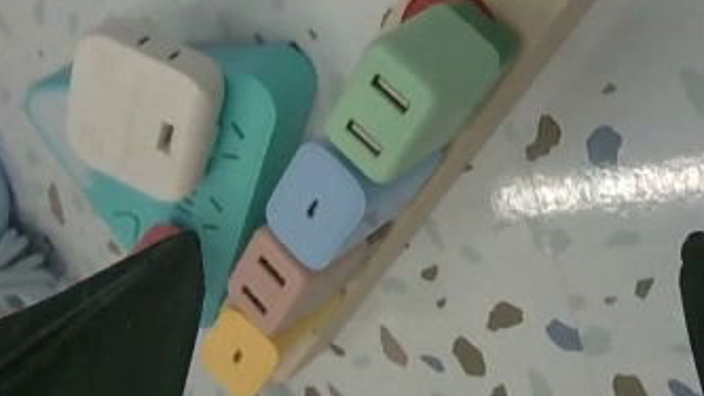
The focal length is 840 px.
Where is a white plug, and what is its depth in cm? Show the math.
Location: (146, 94)
Endpoints: (73, 72), (214, 140)
Span in pixels = √((214 - 73)² + (140 - 72)²) = 157 px
Real span ≈ 5.8 cm
Distance = focal length · real span / span in pixels = 840 · 5.8 / 157 = 31.0 cm
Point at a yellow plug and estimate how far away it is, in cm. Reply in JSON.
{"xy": [242, 354], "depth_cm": 30.7}
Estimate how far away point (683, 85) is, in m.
0.256
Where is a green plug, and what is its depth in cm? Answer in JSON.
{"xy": [428, 73], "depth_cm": 21.4}
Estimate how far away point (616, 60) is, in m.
0.265
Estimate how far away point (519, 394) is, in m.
0.340
